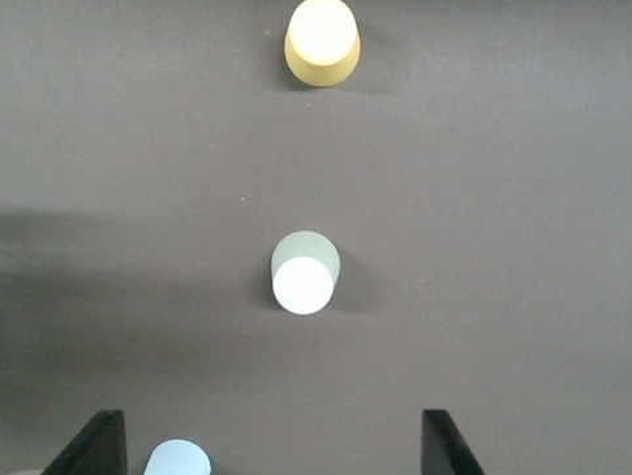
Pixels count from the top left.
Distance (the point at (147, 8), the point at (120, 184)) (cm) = 18.2
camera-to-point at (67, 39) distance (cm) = 51.2
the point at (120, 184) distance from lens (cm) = 53.9
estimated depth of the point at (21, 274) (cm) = 55.9
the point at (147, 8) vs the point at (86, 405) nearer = point at (147, 8)
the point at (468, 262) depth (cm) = 55.2
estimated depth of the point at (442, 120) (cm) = 52.5
